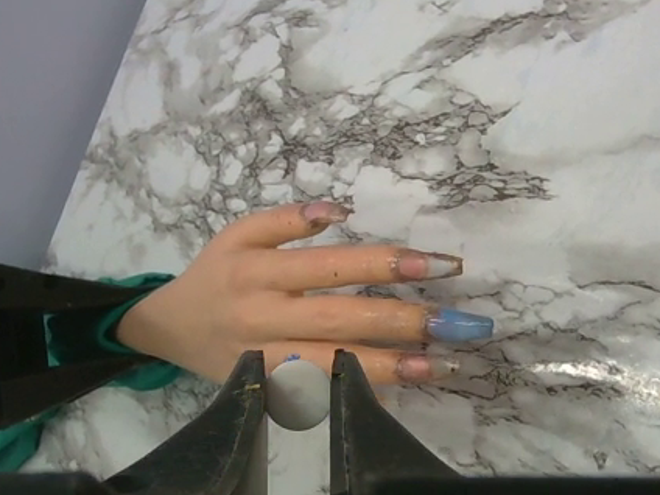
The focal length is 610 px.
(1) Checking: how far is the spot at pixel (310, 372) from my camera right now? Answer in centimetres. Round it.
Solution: 14
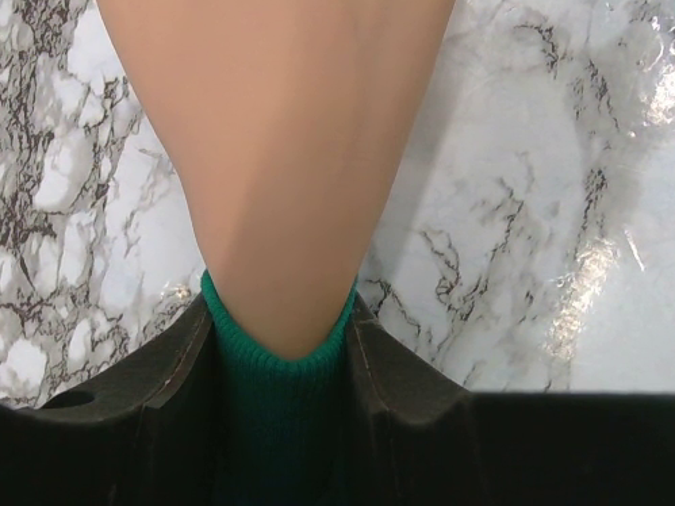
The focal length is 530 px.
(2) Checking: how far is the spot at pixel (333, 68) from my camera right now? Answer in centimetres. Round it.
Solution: 10
